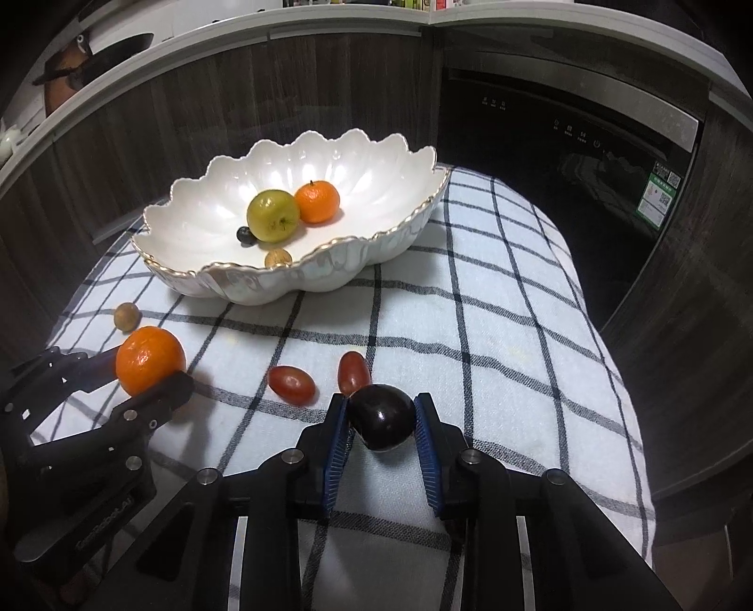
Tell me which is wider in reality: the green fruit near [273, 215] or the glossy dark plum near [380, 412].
green fruit

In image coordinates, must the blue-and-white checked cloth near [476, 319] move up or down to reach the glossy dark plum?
down

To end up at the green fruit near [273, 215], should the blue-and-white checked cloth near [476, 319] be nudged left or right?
left

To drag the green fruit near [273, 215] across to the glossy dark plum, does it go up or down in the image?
down

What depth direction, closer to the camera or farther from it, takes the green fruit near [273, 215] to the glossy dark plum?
closer

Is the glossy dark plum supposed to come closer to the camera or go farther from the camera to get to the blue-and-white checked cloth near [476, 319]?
farther

